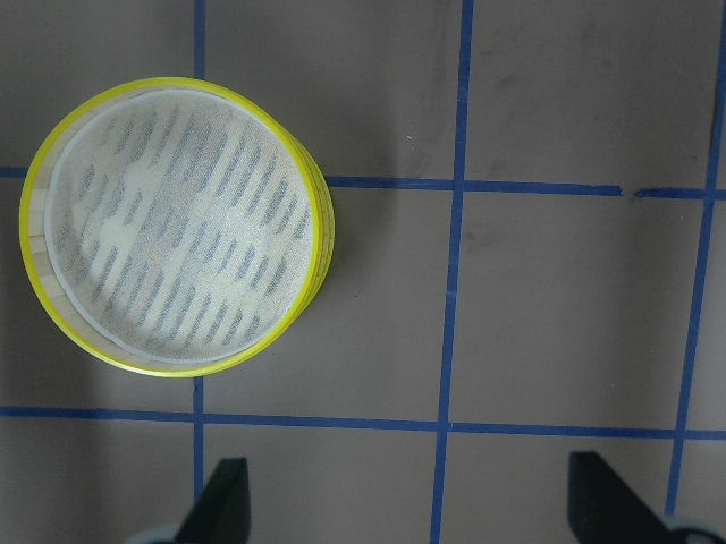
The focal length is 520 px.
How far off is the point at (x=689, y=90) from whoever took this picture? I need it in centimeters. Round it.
48
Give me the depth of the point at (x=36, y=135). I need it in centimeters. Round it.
49
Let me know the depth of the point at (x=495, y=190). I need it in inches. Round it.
19
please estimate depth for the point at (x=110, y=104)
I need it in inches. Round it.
15
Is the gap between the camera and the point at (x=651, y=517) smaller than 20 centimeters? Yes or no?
Yes
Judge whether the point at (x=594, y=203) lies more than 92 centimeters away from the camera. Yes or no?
No
